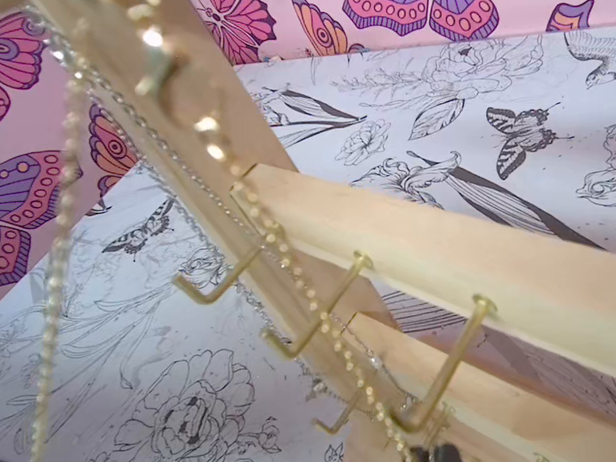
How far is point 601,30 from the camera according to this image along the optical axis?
420 mm

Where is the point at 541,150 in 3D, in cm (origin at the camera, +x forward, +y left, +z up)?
(36.5, -19.0, 6.1)

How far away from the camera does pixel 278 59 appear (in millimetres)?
749

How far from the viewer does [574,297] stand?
9.2 cm

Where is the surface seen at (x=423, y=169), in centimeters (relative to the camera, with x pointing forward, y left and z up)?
(42.3, -10.4, 5.1)

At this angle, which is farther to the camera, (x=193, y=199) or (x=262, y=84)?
(x=262, y=84)

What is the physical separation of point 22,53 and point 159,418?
20.48 inches

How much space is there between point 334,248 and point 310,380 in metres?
0.209

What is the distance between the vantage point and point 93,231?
648 mm

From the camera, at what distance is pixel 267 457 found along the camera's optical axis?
32.5 cm

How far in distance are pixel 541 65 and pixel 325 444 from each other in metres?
0.367

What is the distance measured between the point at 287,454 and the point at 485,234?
24.4 cm

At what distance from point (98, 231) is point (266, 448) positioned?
39.7 centimetres

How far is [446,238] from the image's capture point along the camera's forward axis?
12.1 cm

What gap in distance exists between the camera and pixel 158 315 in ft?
1.568

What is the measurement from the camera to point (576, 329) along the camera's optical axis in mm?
94

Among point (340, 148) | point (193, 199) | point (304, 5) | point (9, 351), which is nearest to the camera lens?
point (193, 199)

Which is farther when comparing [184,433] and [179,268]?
[179,268]

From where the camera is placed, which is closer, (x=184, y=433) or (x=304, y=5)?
(x=184, y=433)

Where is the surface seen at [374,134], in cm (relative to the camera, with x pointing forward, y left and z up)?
(49.8, -7.0, 9.3)

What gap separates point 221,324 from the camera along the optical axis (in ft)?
1.403

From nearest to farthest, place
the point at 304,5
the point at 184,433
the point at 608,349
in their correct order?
the point at 608,349 < the point at 184,433 < the point at 304,5

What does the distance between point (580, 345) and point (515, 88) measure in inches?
15.47
